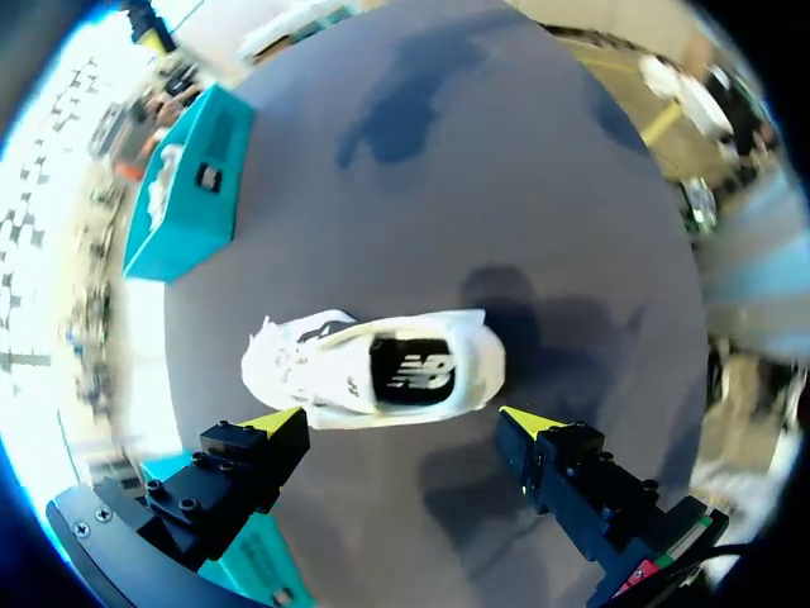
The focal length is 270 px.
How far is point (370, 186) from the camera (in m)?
0.299
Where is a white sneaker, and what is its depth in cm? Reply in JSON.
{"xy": [425, 367], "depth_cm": 22.1}
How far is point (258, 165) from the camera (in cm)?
37.9
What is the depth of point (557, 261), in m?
0.229
